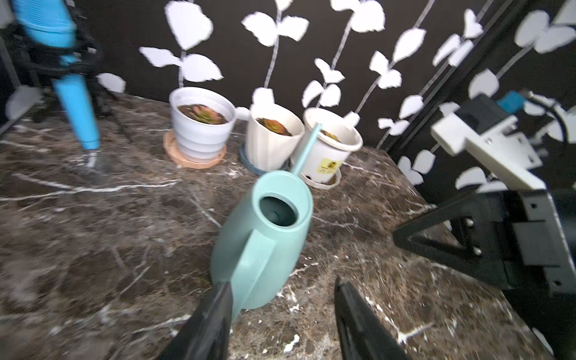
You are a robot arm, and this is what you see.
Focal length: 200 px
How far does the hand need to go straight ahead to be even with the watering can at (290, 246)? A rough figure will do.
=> 0.12 m
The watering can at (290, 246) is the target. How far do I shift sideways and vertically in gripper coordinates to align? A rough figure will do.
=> 0.01 m right, 0.10 m down
